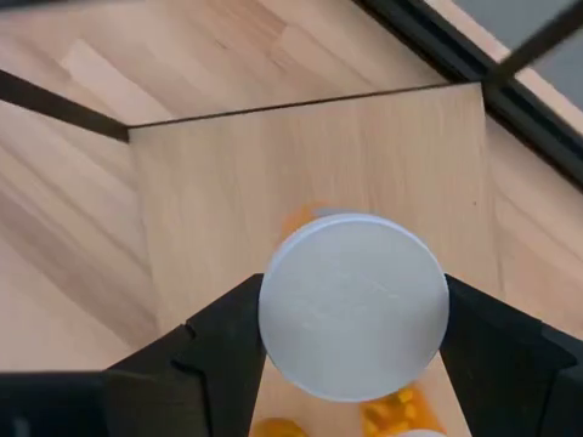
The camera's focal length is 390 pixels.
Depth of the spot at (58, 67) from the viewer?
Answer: 277 millimetres
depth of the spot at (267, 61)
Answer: 266 millimetres
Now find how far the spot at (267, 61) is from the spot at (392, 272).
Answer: 215 millimetres
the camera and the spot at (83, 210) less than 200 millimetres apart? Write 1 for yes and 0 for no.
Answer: 0
